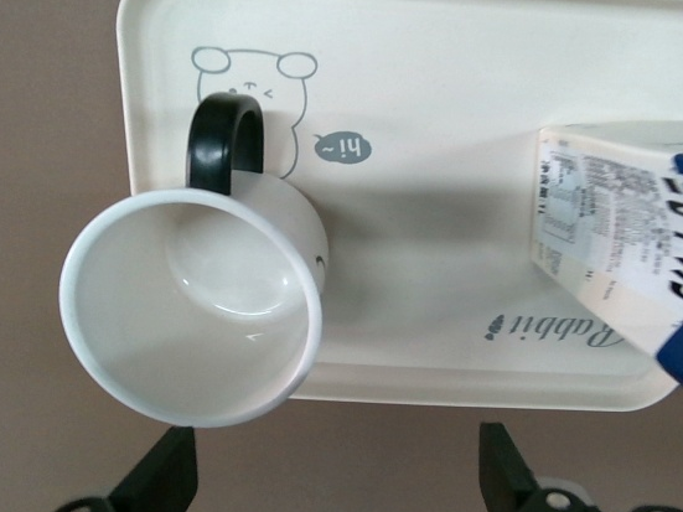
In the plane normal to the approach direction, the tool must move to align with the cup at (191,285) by 88mm to the left and 36mm up.
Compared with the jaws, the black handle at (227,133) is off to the left.
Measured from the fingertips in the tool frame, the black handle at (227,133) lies 41mm to the left, 104mm up and 17mm forward.
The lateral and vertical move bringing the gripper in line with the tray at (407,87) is 28mm to the right and 136mm up.
